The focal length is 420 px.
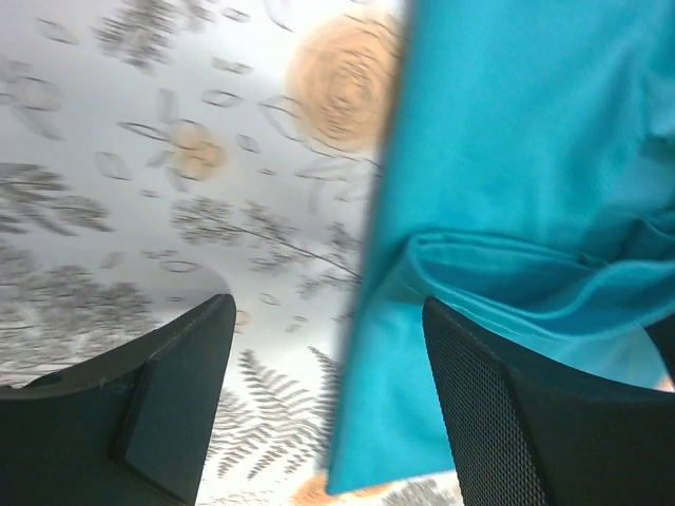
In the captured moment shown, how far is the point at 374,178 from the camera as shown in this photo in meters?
0.145

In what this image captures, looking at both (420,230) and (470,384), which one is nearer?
(470,384)

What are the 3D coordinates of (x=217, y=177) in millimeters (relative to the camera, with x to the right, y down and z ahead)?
(-34, -25, 128)

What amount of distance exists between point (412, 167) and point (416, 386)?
0.111 metres

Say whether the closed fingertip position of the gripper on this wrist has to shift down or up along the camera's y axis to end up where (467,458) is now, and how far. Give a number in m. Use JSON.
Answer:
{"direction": "down", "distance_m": 0.032}

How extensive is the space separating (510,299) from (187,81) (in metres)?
0.156

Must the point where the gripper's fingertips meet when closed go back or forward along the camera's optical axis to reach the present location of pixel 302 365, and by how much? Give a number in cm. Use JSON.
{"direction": "forward", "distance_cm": 3.7}

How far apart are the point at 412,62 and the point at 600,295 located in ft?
0.452

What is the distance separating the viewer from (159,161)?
120 millimetres

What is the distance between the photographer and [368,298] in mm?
170

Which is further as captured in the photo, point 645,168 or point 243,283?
point 645,168

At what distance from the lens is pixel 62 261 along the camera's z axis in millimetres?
127

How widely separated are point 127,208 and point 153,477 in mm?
76

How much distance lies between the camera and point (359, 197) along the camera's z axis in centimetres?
14.7

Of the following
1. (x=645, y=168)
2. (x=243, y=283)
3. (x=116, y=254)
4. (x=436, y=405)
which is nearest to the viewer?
(x=116, y=254)

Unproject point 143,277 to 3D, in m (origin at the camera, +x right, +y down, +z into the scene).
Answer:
(-0.062, 0.007, 0.139)

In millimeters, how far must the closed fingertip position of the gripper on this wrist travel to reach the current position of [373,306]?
28

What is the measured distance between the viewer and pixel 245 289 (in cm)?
15.4

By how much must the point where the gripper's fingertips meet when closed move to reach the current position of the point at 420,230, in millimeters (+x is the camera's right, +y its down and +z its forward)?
(36, -28, 8)

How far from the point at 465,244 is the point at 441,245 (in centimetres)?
1.1

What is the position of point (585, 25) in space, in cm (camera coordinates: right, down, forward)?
(8.3, -7.5, 13.2)

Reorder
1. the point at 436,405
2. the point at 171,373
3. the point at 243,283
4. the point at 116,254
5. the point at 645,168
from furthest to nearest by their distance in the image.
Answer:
1. the point at 436,405
2. the point at 645,168
3. the point at 243,283
4. the point at 116,254
5. the point at 171,373

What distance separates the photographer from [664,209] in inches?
7.53

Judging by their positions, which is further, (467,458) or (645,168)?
(645,168)

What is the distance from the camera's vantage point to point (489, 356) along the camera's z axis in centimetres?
8.9

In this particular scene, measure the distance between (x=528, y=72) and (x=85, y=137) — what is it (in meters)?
0.136

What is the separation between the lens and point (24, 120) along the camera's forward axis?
0.104m
